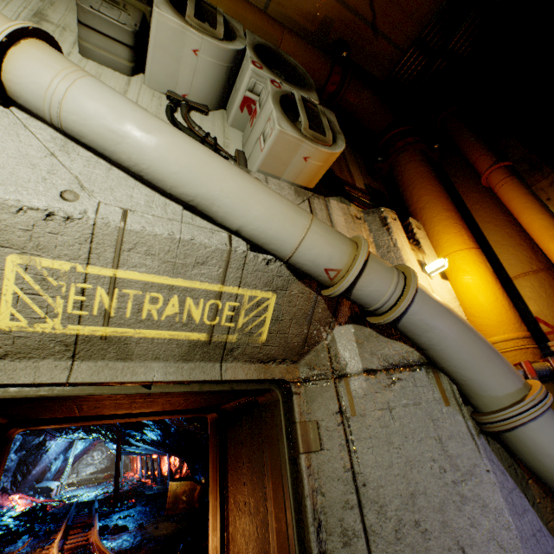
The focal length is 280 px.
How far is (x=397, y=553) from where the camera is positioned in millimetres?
1630

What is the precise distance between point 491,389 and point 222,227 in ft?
6.59

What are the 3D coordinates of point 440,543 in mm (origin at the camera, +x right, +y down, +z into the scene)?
(957, 1561, 1624)

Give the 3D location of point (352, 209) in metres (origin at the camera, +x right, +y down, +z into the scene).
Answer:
(0.76, -0.68, 2.79)

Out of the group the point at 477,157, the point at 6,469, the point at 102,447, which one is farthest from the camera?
the point at 102,447

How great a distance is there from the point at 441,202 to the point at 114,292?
3.38 metres

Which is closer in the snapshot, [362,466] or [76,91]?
[76,91]

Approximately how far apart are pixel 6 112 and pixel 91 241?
33.3 inches

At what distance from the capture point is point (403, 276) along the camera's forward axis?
185 cm

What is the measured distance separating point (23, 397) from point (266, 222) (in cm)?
160

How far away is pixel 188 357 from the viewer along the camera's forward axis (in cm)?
182

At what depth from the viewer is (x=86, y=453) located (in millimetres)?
22266

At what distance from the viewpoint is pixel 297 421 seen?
200cm

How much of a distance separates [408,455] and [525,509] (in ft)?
2.39

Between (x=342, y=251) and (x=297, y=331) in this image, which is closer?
(x=342, y=251)

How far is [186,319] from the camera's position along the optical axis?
1761mm

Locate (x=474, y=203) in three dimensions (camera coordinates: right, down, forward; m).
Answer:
(2.54, -0.94, 3.56)

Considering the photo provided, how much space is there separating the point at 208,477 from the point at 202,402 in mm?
11564

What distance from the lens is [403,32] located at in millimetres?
4176

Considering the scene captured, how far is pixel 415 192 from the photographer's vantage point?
340 centimetres

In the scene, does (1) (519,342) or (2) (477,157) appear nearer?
(1) (519,342)

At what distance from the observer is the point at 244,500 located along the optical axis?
2.48 metres

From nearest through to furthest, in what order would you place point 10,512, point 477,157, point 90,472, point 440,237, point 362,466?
1. point 362,466
2. point 440,237
3. point 477,157
4. point 10,512
5. point 90,472
